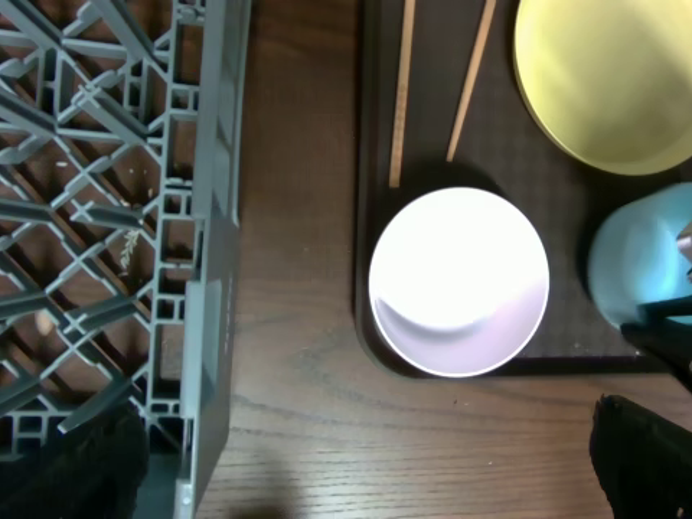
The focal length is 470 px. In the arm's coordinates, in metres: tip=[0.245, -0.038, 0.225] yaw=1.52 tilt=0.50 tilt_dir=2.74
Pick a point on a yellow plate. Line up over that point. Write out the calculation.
Yellow plate: pixel (624, 62)
Spot straight below the gripper: (297, 310)
Gap right in the picture: about 0.249 m
Gap up in the picture: about 0.191 m
Picture right, in the arm's axes = (cos(yaw), sin(yaw)) = (cos(1.52), sin(1.52)) = (0.051, 0.999)
Picture up, in the arm's axes = (-sin(yaw), cos(yaw)) = (-0.999, 0.051)
Move = gap right * picture right + gap up * picture up = 0.249 * (0.051, 0.999) + 0.191 * (-0.999, 0.051) = (-0.178, 0.258) m
New position = tip + move = (0.245, -0.038) + (-0.178, 0.258) = (0.067, 0.220) m
Distance to move = sqrt((-0.178)^2 + 0.258^2) = 0.313 m
Lined up already (within 0.02 m)? 0.313 >= 0.02, so no
